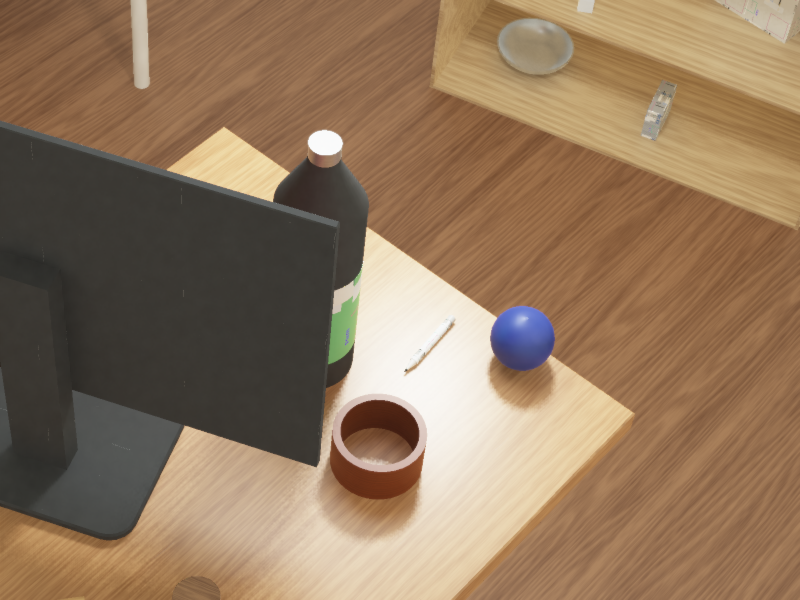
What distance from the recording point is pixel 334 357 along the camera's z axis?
5.872 feet

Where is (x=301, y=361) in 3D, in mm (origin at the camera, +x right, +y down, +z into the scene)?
(-83, 52, 1526)

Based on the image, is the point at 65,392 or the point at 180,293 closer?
the point at 180,293

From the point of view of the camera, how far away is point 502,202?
3243mm

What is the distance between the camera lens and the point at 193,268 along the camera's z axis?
147.7cm

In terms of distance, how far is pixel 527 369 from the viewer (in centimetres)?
183.3

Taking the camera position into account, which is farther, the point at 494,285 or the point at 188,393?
the point at 494,285

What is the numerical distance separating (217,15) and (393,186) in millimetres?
538

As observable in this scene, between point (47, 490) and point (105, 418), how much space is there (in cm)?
9.7

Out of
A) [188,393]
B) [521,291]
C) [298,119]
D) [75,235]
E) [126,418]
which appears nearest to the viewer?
[75,235]

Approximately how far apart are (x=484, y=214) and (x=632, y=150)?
326mm

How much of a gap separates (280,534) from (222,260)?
0.361 meters

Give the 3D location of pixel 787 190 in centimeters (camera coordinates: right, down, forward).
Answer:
(70.4, -19.9, 331.0)

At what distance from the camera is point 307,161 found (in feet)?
5.314

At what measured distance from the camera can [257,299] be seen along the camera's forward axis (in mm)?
1481

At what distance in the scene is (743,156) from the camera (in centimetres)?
335.5

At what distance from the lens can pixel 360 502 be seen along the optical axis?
5.719ft
